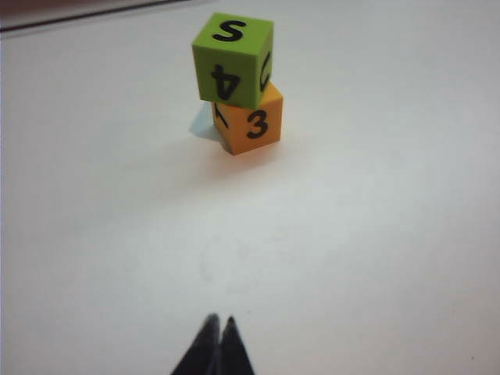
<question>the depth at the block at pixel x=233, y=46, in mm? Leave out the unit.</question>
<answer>261</answer>
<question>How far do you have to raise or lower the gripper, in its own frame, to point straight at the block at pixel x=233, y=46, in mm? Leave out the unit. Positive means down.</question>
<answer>-44</answer>
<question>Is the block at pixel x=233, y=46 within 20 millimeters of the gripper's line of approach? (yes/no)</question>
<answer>no</answer>
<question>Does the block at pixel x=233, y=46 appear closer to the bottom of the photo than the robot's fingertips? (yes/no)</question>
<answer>no</answer>
